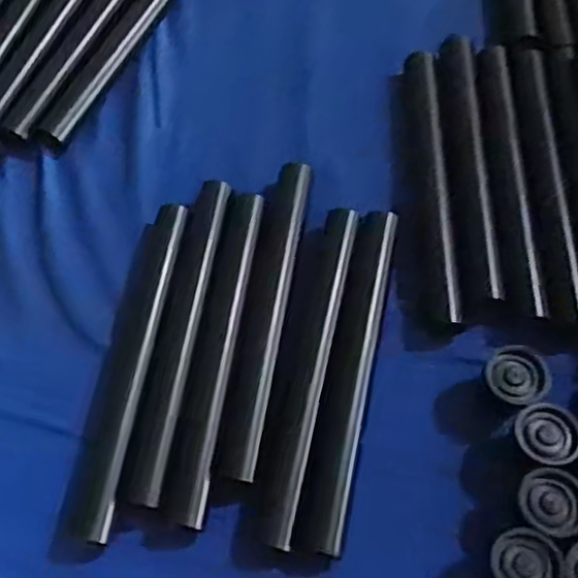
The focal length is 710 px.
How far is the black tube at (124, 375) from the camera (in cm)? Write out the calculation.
Edges: (165, 207), (83, 540)
Real size ~ 21.7 cm
Apparent size = sqrt((165 - 83)**2 + (540 - 207)**2) = 343 px
Distance from the camera = focal length * real size / apparent size = 710 * 21.7 / 343 = 44.9 cm
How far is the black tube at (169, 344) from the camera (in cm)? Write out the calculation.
Edges: (212, 181), (138, 506)
Real size ~ 21.3 cm
Apparent size = sqrt((212 - 138)**2 + (506 - 181)**2) = 333 px
Distance from the camera = focal length * real size / apparent size = 710 * 21.3 / 333 = 45.4 cm
